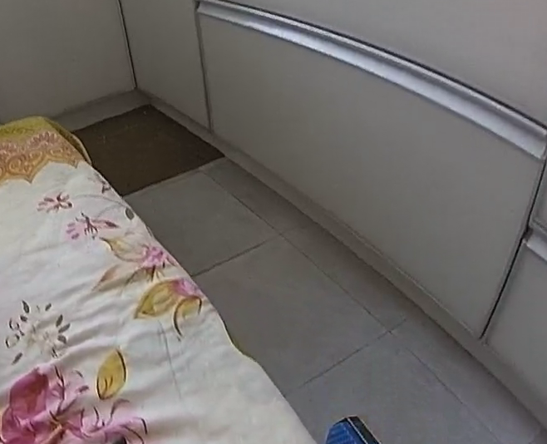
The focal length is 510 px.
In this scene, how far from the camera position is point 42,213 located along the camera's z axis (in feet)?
1.773

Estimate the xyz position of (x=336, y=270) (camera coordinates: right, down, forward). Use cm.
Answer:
(11.7, 8.6, 93.7)

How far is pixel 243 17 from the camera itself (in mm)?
875

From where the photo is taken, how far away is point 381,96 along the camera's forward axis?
0.696m

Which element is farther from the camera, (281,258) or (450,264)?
(281,258)

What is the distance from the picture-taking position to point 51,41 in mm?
1172

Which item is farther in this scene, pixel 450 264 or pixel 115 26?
pixel 115 26

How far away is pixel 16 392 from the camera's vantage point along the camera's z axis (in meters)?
0.346

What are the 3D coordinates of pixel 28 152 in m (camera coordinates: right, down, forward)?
(-0.327, -0.102, 0.639)

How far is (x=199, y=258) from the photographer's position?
3.136ft

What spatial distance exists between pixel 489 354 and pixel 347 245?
347 millimetres

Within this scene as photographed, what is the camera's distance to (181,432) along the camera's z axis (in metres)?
0.329

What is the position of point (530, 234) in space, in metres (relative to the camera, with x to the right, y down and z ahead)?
(0.318, 0.004, 0.568)

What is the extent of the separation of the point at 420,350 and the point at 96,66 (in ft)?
3.504

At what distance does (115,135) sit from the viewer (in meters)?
1.348

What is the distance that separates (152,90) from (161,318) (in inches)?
40.67

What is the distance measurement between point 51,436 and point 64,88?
114.7 centimetres

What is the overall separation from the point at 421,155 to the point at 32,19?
97.9 cm

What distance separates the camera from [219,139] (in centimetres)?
119.7

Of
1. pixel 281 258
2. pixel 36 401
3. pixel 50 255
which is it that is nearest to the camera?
pixel 36 401

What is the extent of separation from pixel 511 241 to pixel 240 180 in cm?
68.9

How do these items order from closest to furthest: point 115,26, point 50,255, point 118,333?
point 118,333, point 50,255, point 115,26

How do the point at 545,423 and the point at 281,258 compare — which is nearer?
the point at 545,423
